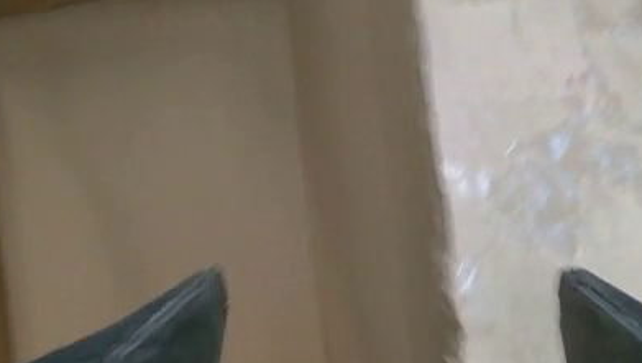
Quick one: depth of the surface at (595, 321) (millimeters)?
121 mm
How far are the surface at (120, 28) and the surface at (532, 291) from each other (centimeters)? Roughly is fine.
32 cm
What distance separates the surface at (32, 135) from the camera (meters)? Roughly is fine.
0.43 m
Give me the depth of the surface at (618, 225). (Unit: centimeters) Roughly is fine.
51 cm
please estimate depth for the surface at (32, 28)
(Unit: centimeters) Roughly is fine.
42 cm
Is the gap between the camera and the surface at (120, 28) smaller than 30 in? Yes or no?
Yes
